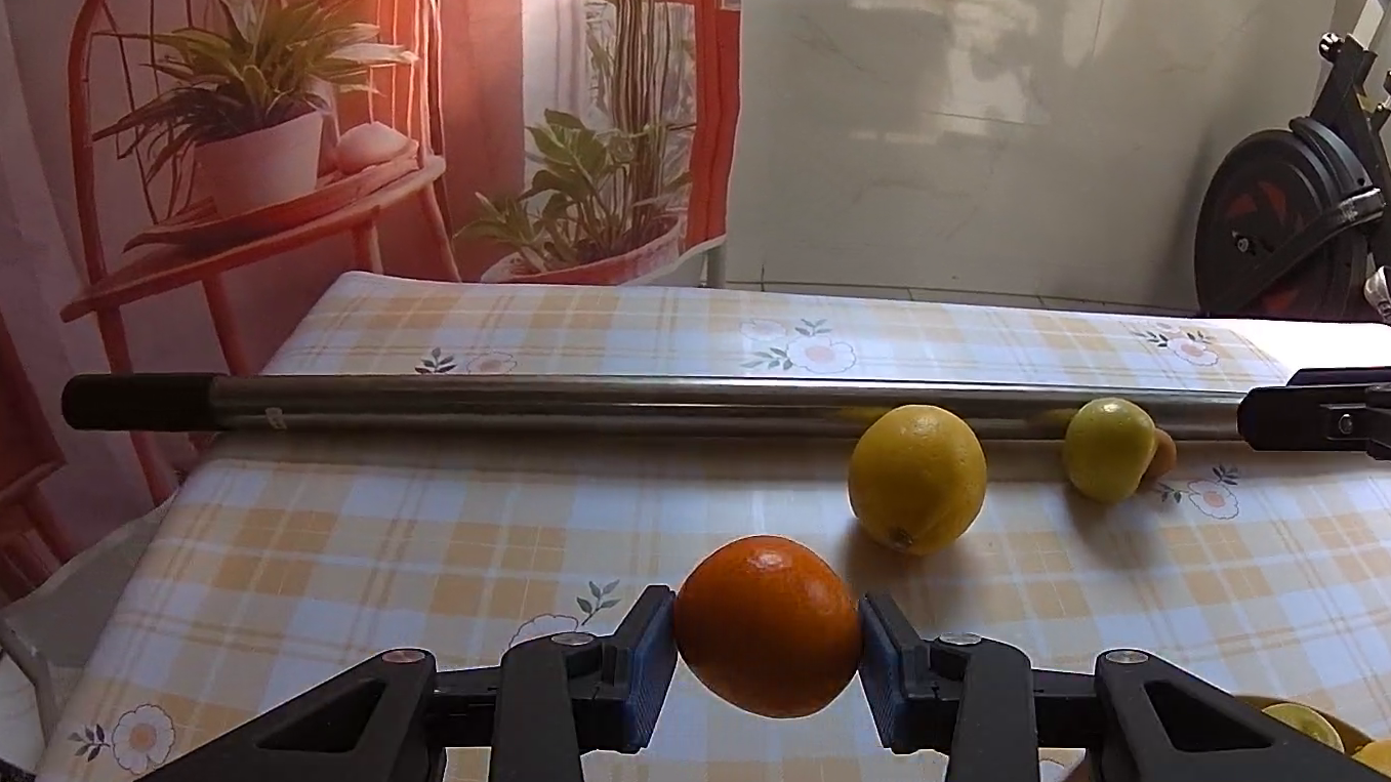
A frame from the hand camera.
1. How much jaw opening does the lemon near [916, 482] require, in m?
around 0.055 metres
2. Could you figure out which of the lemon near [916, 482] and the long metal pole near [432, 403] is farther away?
the long metal pole
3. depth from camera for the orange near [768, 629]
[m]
around 0.129 metres
